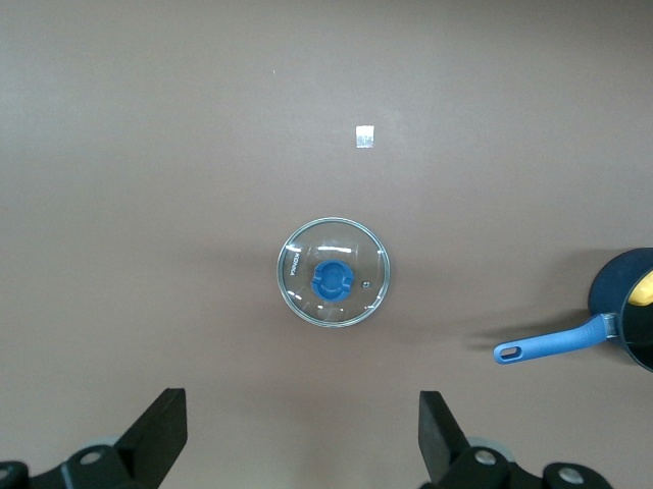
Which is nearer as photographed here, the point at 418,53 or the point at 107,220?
the point at 418,53

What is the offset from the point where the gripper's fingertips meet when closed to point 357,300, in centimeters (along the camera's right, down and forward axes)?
(5.4, 1.7, 44.9)

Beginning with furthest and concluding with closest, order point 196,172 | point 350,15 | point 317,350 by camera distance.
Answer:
point 317,350, point 196,172, point 350,15

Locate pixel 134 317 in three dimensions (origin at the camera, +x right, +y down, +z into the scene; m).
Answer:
(-0.317, 0.111, 0.638)

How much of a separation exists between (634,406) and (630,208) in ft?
1.035

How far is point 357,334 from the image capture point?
623 millimetres

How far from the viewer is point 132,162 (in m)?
0.596

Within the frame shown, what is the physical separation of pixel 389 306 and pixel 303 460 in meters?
0.308

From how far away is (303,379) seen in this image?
0.641 meters

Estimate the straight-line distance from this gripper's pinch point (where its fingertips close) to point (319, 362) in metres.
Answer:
0.485

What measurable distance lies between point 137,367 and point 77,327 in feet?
0.387

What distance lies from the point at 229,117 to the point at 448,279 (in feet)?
1.333

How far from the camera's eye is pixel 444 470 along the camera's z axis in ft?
0.378

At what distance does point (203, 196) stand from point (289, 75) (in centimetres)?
21.7

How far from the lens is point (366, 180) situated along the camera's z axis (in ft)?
1.910

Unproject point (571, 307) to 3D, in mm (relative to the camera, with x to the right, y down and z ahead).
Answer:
(369, 89, 597)

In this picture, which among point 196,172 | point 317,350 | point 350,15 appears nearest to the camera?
point 350,15

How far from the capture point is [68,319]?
2.115 feet

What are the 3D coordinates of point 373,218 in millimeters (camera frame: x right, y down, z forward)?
(66, -45, 591)

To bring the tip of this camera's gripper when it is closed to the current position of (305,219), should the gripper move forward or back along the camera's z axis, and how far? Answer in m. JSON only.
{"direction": "forward", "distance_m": 0.433}

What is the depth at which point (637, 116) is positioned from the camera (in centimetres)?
54.8

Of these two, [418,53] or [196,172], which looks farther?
[196,172]

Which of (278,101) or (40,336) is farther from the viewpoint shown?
(40,336)

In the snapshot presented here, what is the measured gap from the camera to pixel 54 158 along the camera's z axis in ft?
1.971

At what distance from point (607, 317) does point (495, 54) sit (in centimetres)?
39.0

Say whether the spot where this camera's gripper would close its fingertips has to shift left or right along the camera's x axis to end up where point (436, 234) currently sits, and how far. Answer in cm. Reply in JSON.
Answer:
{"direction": "right", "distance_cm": 16.9}

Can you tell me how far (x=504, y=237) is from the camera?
586mm
